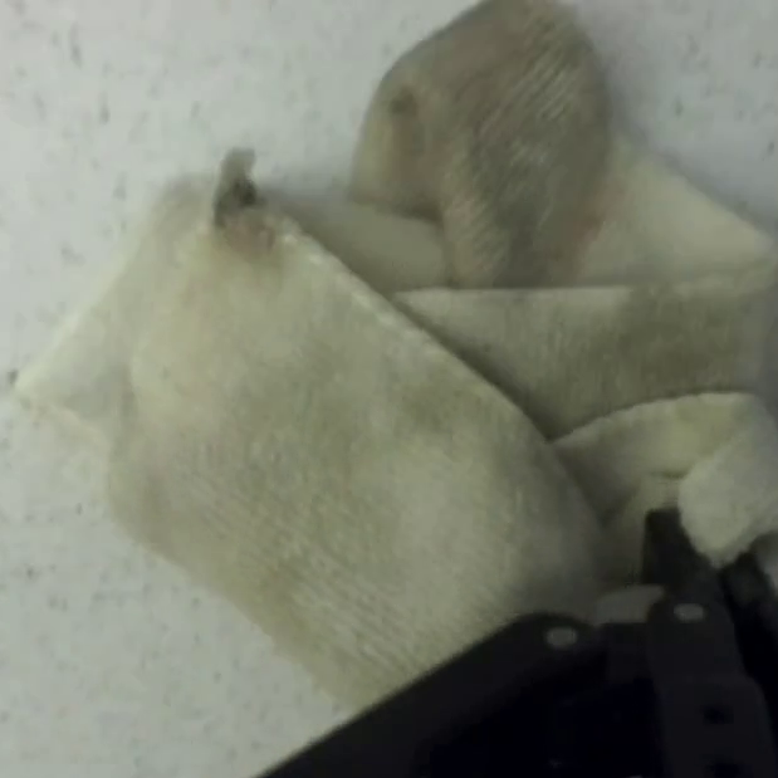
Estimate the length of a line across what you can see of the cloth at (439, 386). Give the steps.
Actual size ≈ 13.9 cm
Edges: (157, 551), (734, 215)
Size in pixels = √((734 − 157)² + (551 − 215)²) = 668 px
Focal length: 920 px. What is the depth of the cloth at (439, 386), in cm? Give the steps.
Distance = focal length × actual size ÷ size in pixels = 920 × 13.9 ÷ 668 = 19.1 cm
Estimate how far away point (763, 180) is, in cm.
21.4
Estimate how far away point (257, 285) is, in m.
0.18
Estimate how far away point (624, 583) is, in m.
0.18
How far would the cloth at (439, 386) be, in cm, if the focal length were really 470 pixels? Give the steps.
Distance = focal length × actual size ÷ size in pixels = 470 × 13.9 ÷ 668 = 9.8 cm
